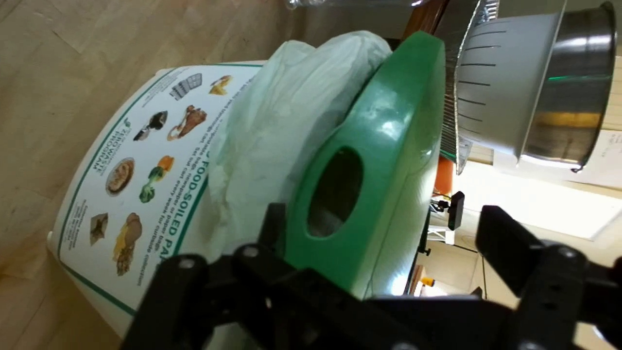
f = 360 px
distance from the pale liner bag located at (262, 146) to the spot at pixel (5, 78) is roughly 0.186m
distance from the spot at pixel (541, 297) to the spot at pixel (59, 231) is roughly 0.315m
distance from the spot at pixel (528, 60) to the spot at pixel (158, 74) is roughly 0.472m
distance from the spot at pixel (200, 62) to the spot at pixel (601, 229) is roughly 3.121m
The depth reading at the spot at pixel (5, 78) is 0.231m.
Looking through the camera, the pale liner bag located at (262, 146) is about 0.184m away.
